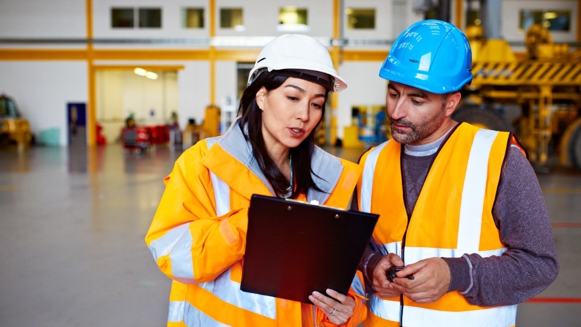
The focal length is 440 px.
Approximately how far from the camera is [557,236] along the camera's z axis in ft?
17.0

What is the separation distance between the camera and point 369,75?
759 inches

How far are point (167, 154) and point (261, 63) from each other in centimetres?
1492

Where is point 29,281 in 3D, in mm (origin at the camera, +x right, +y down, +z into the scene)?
(-2220, 1003, 3779)

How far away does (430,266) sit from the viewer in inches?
51.6

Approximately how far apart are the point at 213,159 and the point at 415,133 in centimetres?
69

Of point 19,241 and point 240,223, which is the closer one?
point 240,223

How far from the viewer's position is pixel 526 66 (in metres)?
9.33

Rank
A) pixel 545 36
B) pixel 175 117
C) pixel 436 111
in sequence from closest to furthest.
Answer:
pixel 436 111, pixel 545 36, pixel 175 117

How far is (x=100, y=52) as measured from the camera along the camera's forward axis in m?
19.7

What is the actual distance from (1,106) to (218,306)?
63.7ft

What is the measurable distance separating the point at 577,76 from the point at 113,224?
9.50 metres

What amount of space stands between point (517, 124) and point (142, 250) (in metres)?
11.7

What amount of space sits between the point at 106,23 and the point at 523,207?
21.1 metres

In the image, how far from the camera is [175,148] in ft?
59.8

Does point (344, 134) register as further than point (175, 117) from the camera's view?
No

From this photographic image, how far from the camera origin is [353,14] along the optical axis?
19.5 m

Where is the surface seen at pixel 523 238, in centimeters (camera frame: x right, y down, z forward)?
(71, 23, 135)

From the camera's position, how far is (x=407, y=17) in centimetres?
1895

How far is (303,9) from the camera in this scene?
1936cm

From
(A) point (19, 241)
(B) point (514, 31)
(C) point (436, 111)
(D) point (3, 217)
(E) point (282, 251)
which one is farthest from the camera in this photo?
(B) point (514, 31)

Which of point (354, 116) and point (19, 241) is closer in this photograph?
point (19, 241)

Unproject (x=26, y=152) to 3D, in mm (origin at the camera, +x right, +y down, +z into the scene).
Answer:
(-9685, -411, 16297)
